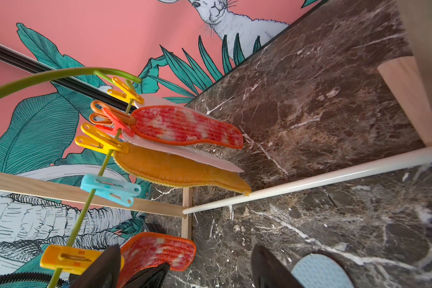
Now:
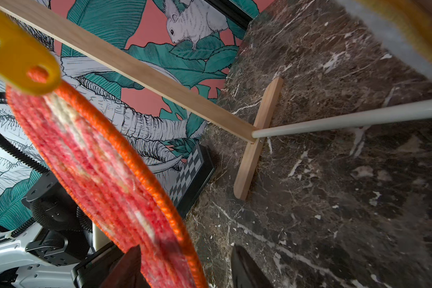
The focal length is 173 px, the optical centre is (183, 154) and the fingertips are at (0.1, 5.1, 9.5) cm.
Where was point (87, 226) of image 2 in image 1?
out of view
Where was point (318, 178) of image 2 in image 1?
[222, 236]
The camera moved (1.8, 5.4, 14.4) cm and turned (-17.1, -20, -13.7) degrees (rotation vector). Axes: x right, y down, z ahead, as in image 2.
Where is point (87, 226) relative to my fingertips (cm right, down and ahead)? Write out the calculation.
Same point in image 1: out of view, so can't triangulate
Depth: about 21.4 cm
Right of the camera: about -12.0 cm
Down from the camera: about 8.3 cm
Offset = (right, down, depth) - fingertips = (-12.0, 8.3, 21.4) - (0.1, 5.1, 9.5) = (-12.1, 3.2, 11.9) cm
Would the fingertips close on that exact spot? no
